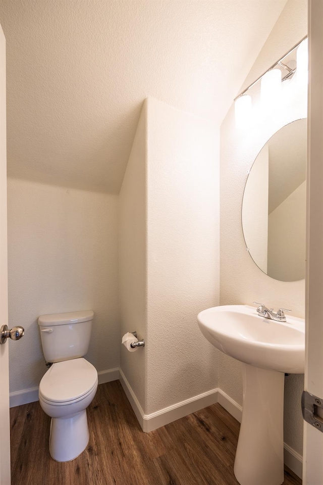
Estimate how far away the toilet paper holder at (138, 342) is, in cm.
141.3
